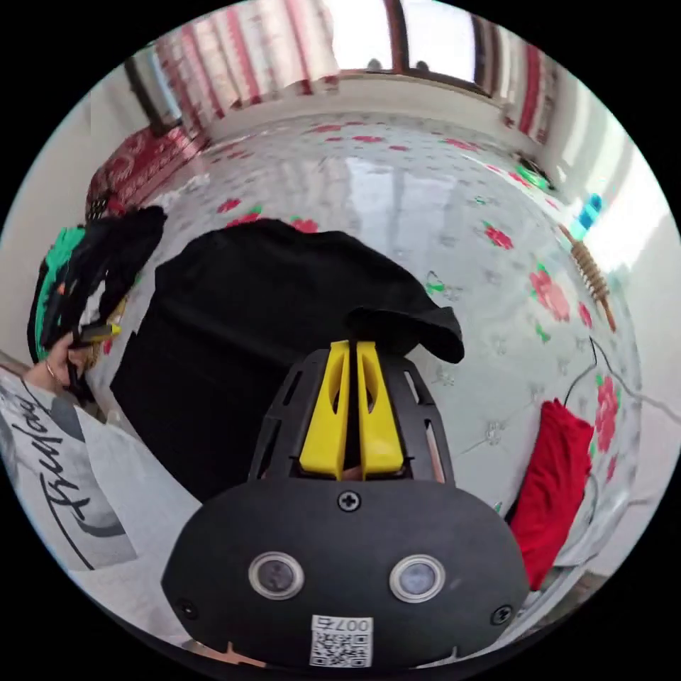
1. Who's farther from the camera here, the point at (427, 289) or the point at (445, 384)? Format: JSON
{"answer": "point at (427, 289)"}
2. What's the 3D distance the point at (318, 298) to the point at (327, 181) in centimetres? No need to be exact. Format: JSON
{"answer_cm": 47}
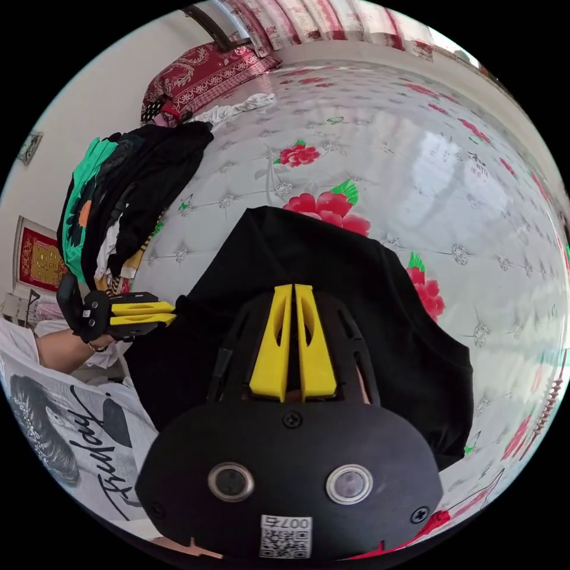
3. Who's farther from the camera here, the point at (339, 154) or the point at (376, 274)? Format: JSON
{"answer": "point at (339, 154)"}
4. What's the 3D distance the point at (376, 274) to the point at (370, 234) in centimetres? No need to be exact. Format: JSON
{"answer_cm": 7}
